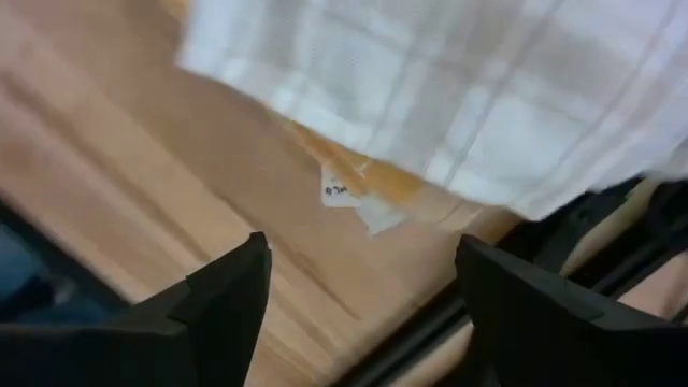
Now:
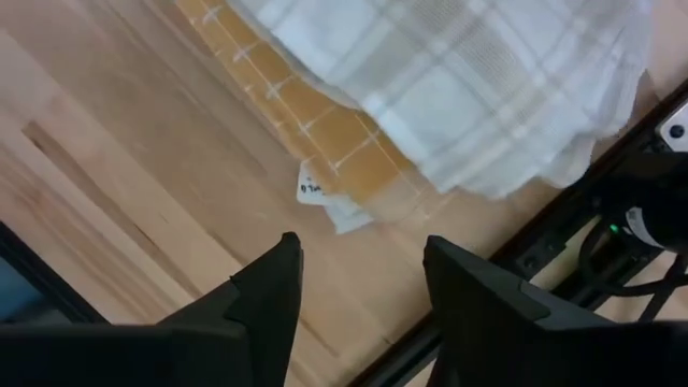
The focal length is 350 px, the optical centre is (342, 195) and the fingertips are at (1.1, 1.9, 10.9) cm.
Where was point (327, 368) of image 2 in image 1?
[347, 330]
